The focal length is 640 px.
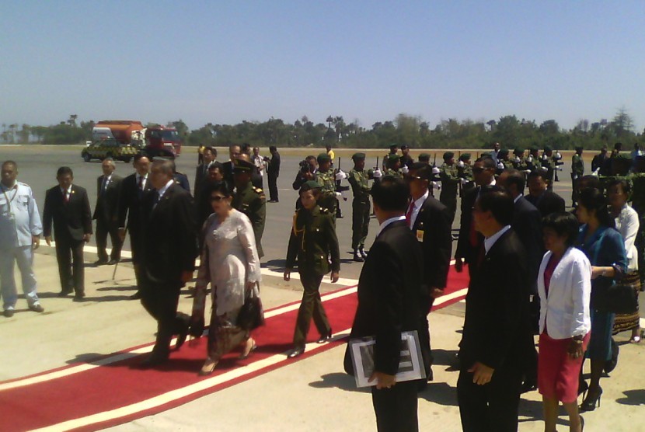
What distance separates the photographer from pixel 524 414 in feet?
16.6

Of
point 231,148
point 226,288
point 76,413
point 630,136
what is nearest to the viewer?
point 76,413

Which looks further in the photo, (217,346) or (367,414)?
(217,346)

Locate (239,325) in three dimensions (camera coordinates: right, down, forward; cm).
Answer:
(-79, 105, 611)

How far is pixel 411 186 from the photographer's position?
5711 mm

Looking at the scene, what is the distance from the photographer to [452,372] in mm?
6004

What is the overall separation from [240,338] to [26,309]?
3629 mm

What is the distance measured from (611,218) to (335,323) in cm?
344

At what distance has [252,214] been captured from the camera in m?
8.31

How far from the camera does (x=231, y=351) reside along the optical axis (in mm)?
6535

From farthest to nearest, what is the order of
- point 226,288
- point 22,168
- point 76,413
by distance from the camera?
point 22,168 → point 226,288 → point 76,413

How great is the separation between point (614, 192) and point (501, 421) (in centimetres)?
306

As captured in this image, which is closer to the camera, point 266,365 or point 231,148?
point 266,365

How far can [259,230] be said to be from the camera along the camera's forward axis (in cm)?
851

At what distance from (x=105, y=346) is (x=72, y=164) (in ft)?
135

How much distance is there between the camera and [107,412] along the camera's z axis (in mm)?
5098

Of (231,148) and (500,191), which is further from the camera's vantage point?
(231,148)

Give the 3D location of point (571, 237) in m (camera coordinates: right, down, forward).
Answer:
(1.63, 0.14, 4.19)

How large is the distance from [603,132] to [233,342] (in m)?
78.3

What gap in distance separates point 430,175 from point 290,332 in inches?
106

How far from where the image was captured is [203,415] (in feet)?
16.6

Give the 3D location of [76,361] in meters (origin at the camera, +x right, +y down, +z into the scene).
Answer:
(-2.46, 1.46, 6.39)

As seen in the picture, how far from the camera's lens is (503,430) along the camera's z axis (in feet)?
11.9
